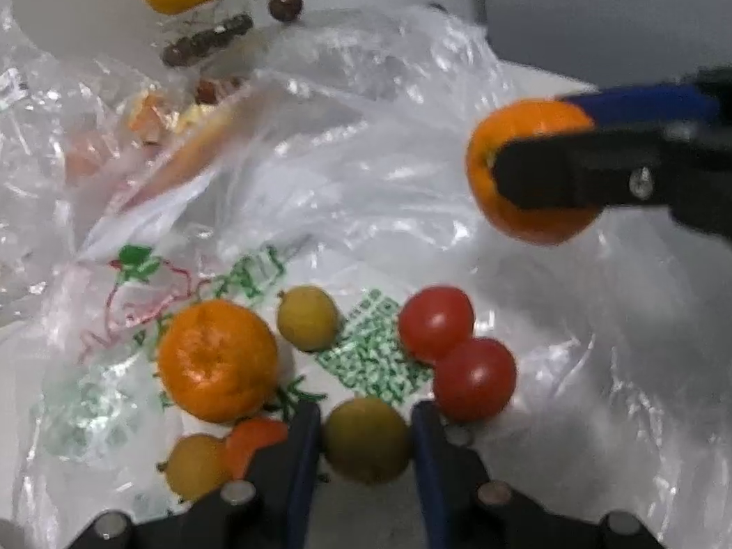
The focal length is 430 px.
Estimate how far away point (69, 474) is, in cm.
14.1
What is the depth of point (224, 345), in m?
0.136
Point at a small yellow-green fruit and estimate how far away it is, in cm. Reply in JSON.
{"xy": [367, 442], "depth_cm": 10.8}
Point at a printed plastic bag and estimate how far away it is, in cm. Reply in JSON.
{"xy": [239, 276], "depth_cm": 20.3}
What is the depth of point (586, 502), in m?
0.108
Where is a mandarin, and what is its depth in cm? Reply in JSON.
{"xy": [217, 360], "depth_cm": 13.3}
